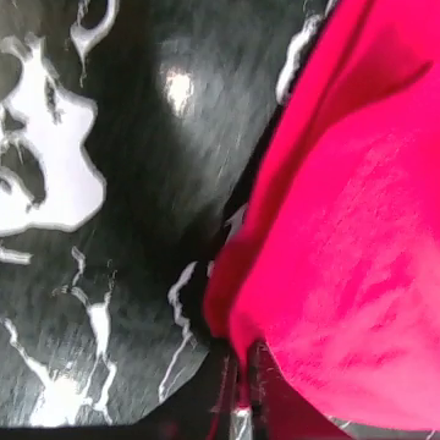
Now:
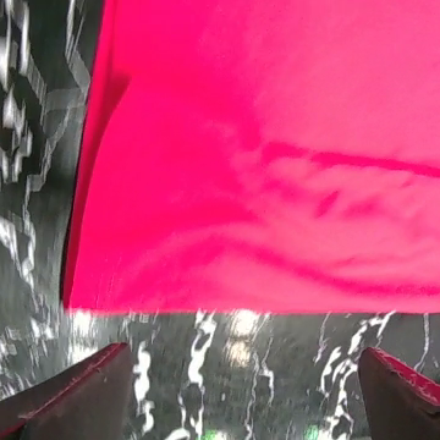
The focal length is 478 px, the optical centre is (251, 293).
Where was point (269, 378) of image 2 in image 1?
out of view
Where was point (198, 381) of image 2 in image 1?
out of view
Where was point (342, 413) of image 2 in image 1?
out of view
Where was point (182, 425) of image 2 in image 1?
out of view
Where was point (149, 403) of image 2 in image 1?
out of view
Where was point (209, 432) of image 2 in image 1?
out of view
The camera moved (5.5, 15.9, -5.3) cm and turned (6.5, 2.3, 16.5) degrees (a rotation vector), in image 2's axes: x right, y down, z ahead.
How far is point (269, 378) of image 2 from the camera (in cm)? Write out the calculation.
Match in image 1: out of view, so can't triangulate
Estimated depth: about 32.1 cm
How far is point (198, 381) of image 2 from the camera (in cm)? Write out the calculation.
Match in image 1: out of view, so can't triangulate
Estimated depth: about 29.4 cm
